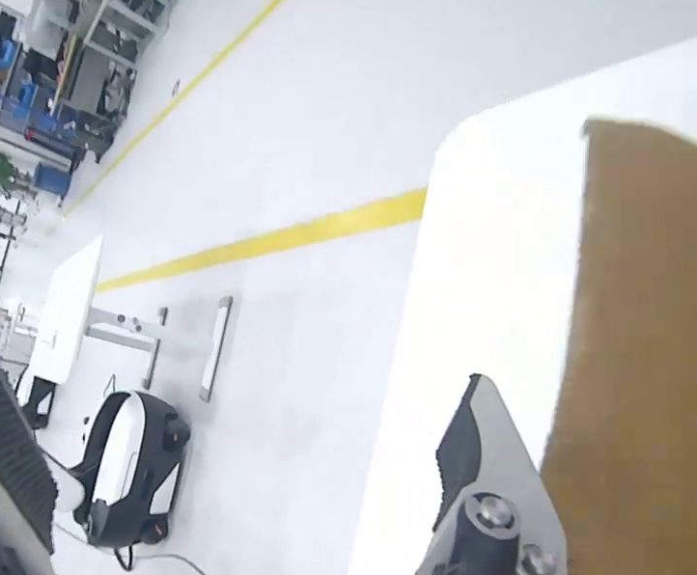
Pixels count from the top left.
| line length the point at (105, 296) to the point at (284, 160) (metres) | 2.11 |
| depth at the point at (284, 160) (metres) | 2.02 |
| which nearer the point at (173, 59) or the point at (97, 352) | point at (97, 352) |
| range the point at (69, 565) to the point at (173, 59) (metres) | 3.78 |
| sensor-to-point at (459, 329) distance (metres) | 0.50 |
